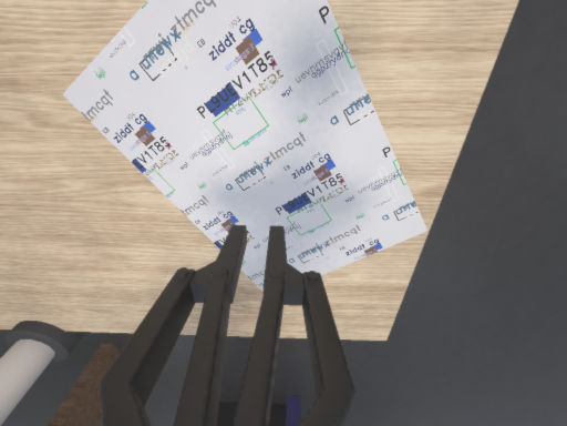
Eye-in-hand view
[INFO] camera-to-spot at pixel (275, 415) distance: 208.8 centimetres
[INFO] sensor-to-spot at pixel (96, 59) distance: 19.2 centimetres
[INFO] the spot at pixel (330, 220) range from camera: 26.6 centimetres
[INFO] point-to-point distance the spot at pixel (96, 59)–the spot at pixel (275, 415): 262.1 centimetres
